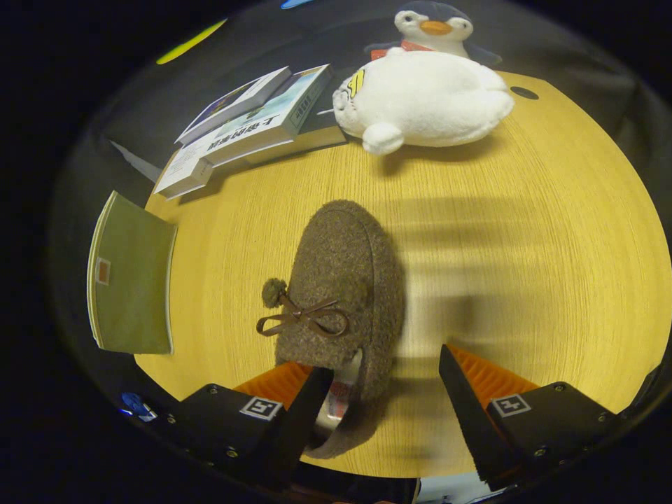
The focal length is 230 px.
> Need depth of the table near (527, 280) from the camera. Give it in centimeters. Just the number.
14.9
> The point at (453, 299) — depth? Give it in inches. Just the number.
6.7
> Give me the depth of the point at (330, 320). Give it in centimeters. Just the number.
13.4
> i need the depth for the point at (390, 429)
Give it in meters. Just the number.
0.155
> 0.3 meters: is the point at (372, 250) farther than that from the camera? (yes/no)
no
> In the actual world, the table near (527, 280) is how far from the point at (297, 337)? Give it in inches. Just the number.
7.7
